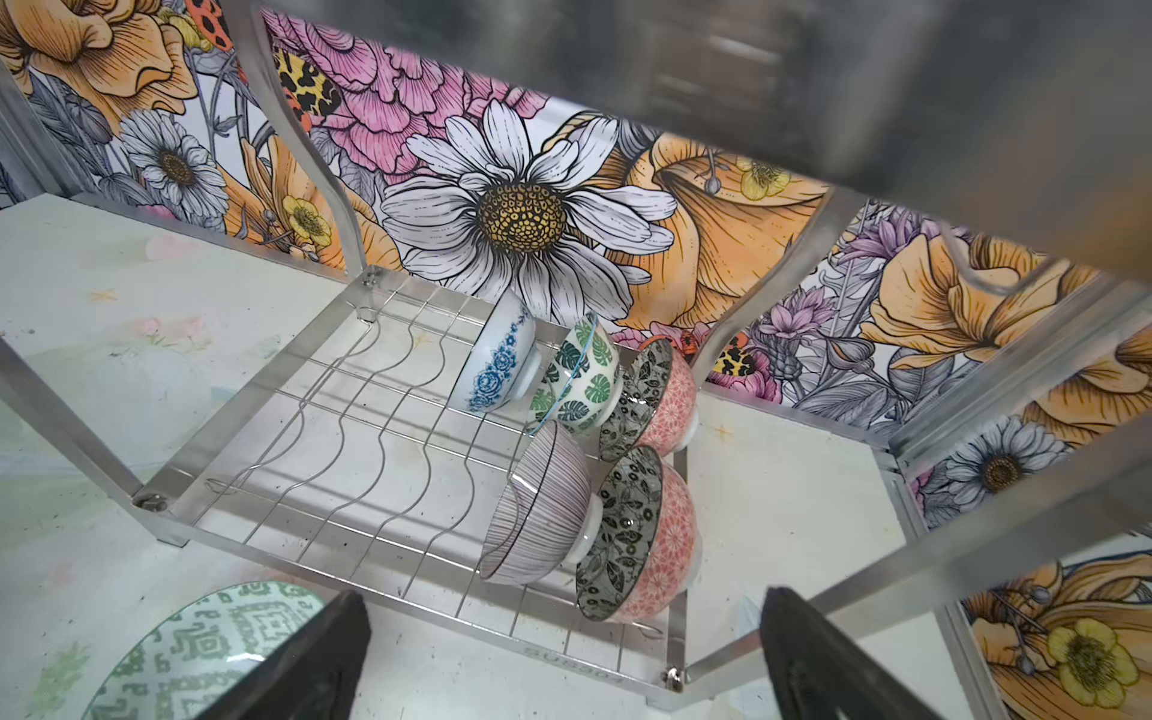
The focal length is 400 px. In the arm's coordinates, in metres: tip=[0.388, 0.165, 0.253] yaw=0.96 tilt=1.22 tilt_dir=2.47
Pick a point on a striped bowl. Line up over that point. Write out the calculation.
Striped bowl: pixel (542, 508)
Where the gripper would land: below the picture
Offset right in the picture ≈ 0.011 m
Offset up in the picture ≈ 0.084 m
Picture right, in the arm's axes = (cos(yaw), sin(yaw)) = (cos(0.96), sin(0.96)) = (0.574, 0.819)
Picture up, in the arm's axes = (-sin(yaw), cos(yaw)) = (-0.819, 0.574)
Move = offset right × picture right + offset up × picture up = 0.011 × (0.574, 0.819) + 0.084 × (-0.819, 0.574) = (-0.062, 0.057) m
Goal = tip + move = (0.388, 0.165) + (-0.062, 0.057) = (0.326, 0.222) m
Distance to move = √((-0.062)² + 0.057²) = 0.084 m
Lined up before moving (within 0.02 m)? 0.084 ≥ 0.02, so no
